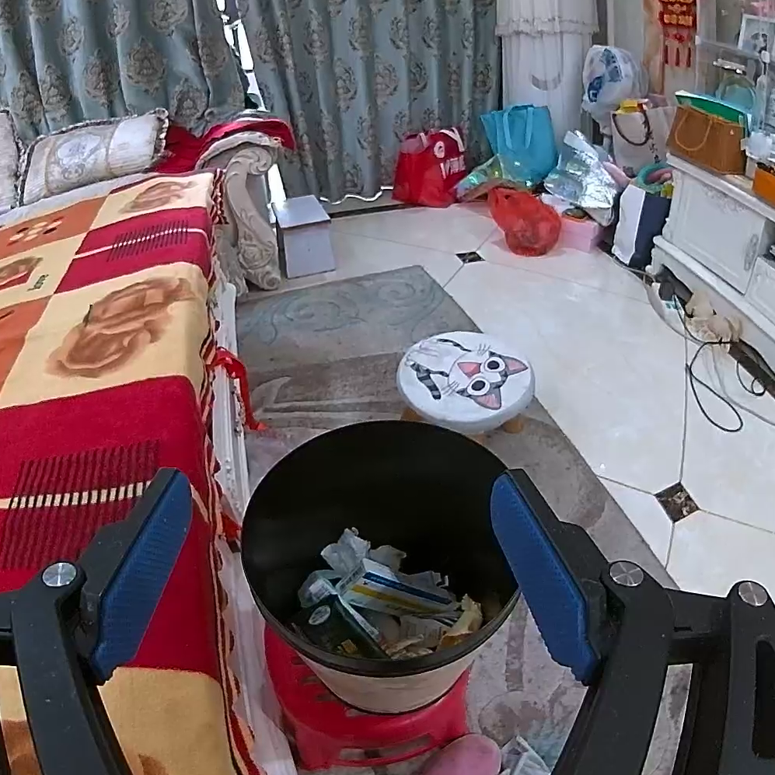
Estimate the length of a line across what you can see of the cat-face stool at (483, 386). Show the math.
True size: about 26.3 cm
Endpoints: (400, 358), (529, 403)
Apparent size = sqrt((529 - 400)^2 + (403 - 358)^2) = 137 px
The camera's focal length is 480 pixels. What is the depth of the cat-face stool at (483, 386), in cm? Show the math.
Distance from the camera = focal length * true size / apparent size = 480 * 26.3 / 137 = 92.1 cm
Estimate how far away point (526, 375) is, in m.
0.85
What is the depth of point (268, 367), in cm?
121.3
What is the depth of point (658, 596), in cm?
6.4
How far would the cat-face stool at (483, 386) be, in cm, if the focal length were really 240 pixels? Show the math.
Distance from the camera = focal length * true size / apparent size = 240 * 26.3 / 137 = 46.1 cm
